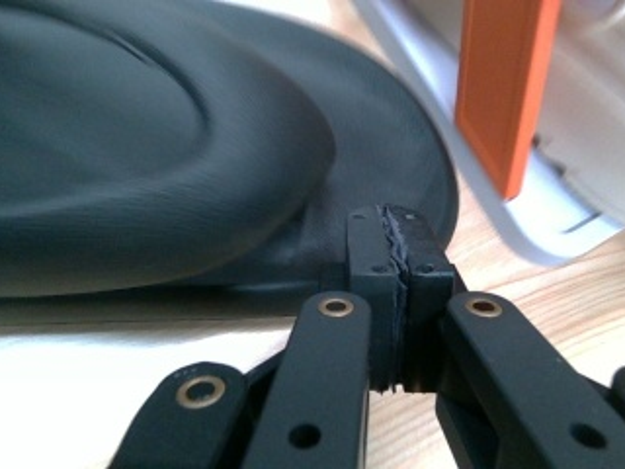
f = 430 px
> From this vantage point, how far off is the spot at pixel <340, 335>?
6.8 cm.
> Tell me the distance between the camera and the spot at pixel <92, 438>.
11.8 cm.
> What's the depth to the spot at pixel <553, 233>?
15.5 cm.
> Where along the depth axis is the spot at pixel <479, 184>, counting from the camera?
16.2 cm.
